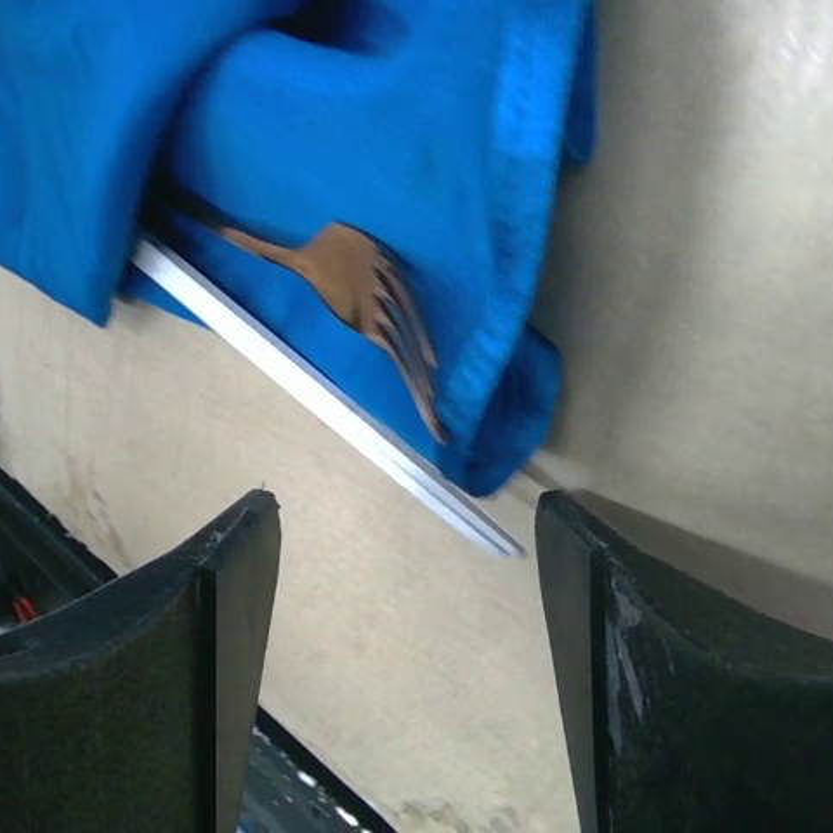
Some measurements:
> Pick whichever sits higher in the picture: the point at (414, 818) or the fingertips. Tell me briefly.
The fingertips are higher in the picture.
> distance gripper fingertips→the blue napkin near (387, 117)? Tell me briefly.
From the fingertips, the distance to the blue napkin near (387, 117) comes to 72 millimetres.
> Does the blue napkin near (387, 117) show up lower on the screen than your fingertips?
No.
